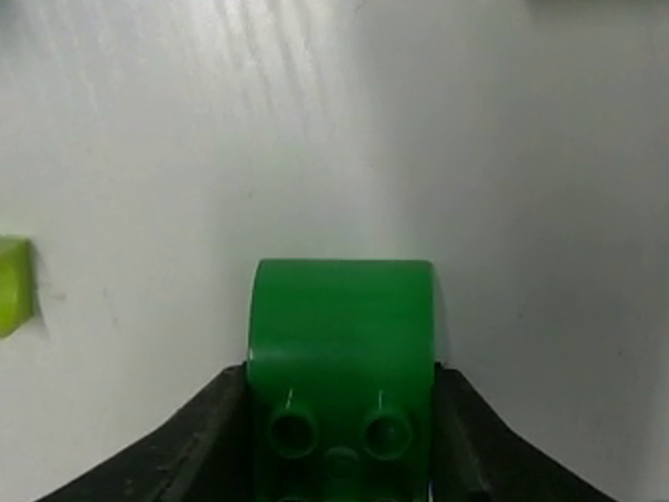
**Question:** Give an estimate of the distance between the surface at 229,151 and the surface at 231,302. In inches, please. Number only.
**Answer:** 1.1

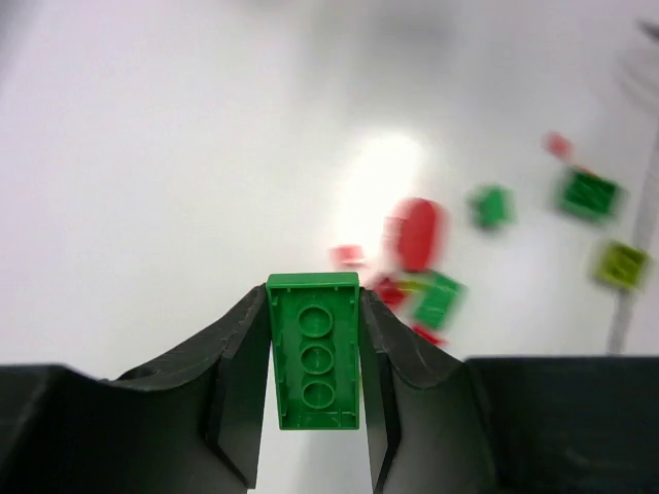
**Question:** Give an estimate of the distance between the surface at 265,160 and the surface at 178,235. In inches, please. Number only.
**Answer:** 4.4

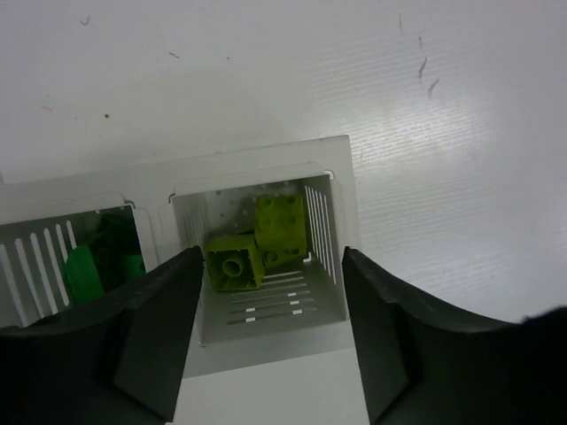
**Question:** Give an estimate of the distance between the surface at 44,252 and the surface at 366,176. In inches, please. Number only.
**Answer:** 9.2

